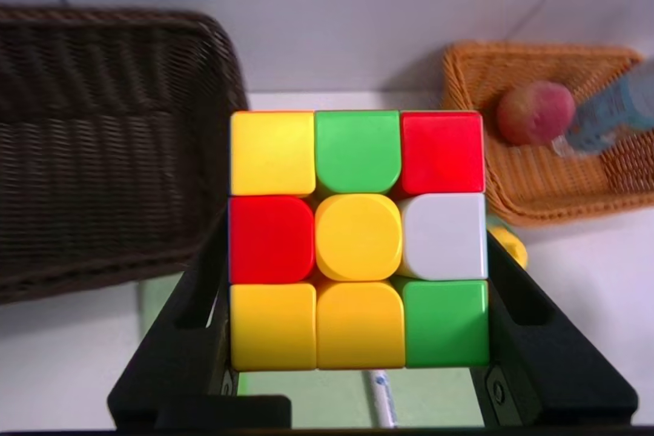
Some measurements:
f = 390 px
the cube depth:
8.1 cm.
grip width for the cube:
1.8 cm.
dist the dark basket at (65, 152) to the cube at (358, 238):
34.6 cm.
the dark basket depth estimate:
33.9 cm.
